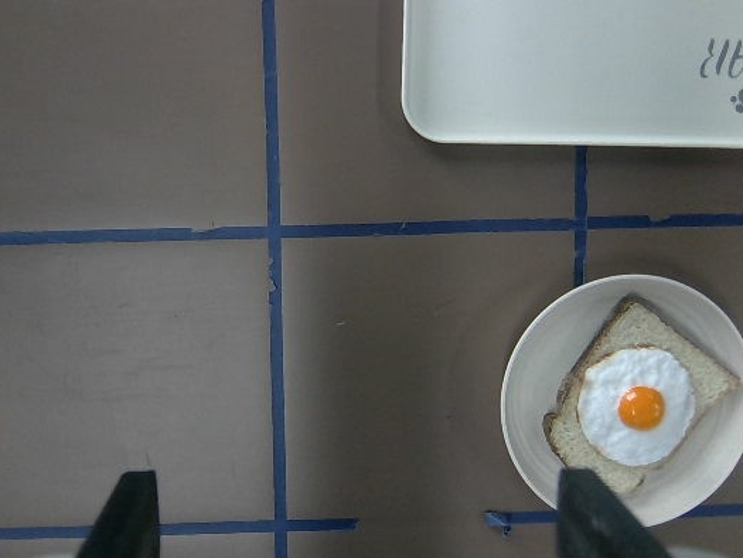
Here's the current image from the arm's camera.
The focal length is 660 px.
In this image, the plate near (562, 330) sits on the gripper's right.
Along where the gripper points, the separation between its tips and the bread is 34.2 centimetres.
Relative to my fingers, the bread is on my right.
The along-axis distance from the fingertips to the plate near (562, 330) works out to 35.6 centimetres.
